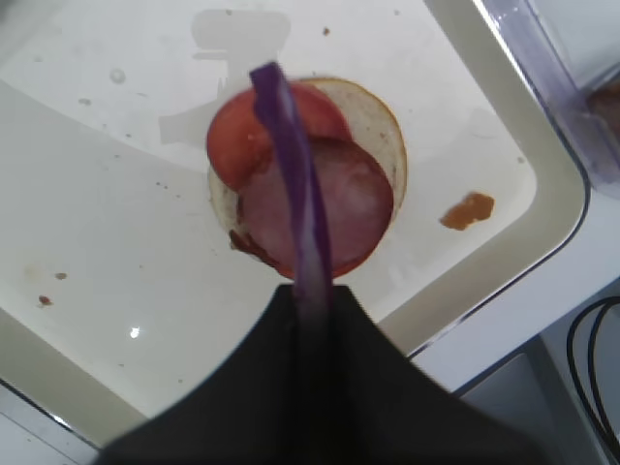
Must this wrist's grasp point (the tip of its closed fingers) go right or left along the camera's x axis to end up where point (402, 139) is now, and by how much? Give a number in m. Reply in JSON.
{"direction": "right", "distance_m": 0.038}

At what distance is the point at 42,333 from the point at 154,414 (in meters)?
0.071

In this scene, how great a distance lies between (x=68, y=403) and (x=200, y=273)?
0.088m

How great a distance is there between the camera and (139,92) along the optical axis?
7.70 inches

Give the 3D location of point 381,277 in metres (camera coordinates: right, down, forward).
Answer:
(0.035, 0.034, 0.239)

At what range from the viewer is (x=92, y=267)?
0.220m

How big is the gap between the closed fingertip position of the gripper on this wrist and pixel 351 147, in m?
0.082

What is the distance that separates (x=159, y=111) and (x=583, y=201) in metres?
0.188

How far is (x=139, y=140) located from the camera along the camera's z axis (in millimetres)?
202

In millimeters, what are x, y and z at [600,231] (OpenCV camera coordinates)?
(147, 11, 244)

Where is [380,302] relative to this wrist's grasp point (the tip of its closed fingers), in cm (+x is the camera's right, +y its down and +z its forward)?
(3.5, 2.0, 12.3)

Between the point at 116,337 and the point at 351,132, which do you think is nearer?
the point at 351,132

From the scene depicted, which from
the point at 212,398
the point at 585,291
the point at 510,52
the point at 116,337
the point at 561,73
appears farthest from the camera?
the point at 585,291

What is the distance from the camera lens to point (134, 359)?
9.42 inches

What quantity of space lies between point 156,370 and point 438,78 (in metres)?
0.196

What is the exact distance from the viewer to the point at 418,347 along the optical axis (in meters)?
0.232

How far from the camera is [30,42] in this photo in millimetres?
185

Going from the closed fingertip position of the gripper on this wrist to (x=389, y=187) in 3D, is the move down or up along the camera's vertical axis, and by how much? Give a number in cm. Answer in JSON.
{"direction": "up", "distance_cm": 3.7}

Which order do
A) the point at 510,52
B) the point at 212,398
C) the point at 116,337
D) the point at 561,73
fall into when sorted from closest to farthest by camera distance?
the point at 212,398
the point at 510,52
the point at 561,73
the point at 116,337

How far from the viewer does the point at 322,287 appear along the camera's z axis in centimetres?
10.7

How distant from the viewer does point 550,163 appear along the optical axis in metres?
0.219

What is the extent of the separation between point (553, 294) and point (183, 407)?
0.242m

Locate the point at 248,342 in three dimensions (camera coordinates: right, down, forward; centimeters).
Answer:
(-1.2, 2.4, 8.8)

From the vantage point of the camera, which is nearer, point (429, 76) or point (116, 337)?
point (429, 76)

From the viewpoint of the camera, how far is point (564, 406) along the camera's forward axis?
0.372m

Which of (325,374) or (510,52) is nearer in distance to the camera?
(325,374)

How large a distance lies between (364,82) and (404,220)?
0.068 metres
